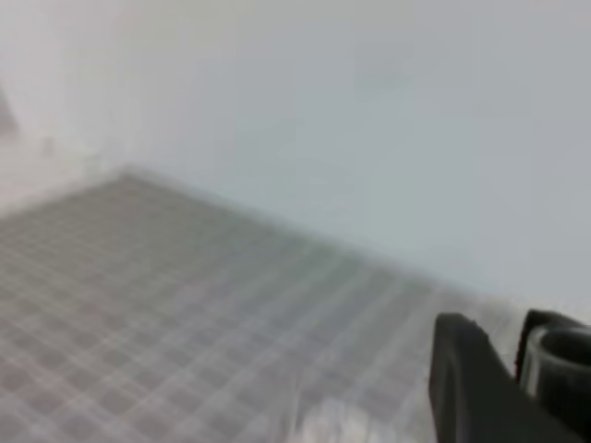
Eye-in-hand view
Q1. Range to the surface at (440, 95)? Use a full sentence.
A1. The surface at (440, 95) has a depth from the camera of 64.9 cm.

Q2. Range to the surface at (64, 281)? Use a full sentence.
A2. The surface at (64, 281) has a depth from the camera of 67.6 cm.

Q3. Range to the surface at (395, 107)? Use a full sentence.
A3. The surface at (395, 107) has a depth from the camera of 68.7 cm.

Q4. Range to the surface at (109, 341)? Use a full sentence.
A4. The surface at (109, 341) has a depth from the camera of 58.0 cm.

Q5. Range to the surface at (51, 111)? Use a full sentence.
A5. The surface at (51, 111) has a depth from the camera of 112.1 cm.

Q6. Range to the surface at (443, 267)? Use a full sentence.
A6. The surface at (443, 267) has a depth from the camera of 72.8 cm.

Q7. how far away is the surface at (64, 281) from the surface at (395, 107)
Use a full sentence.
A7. Between the surface at (395, 107) and the surface at (64, 281), the distance is 45.2 cm.

